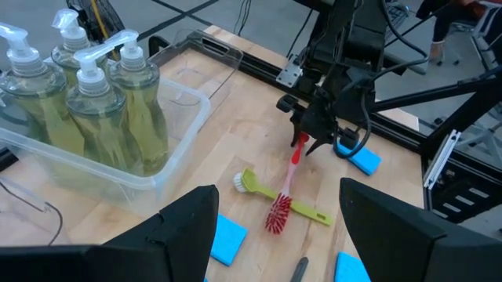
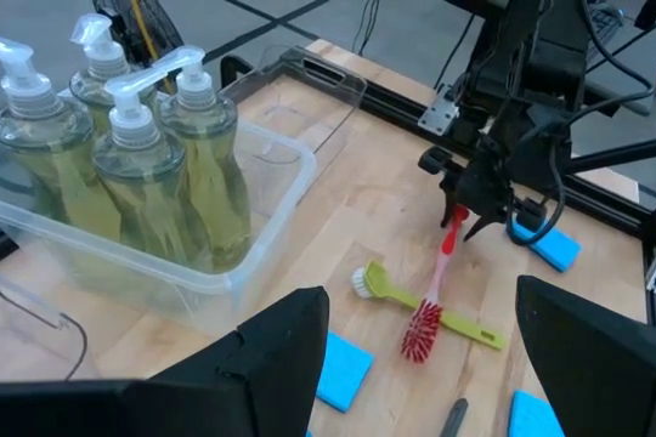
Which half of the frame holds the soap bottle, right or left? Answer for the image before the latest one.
Left.

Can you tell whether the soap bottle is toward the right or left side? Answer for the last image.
Left.

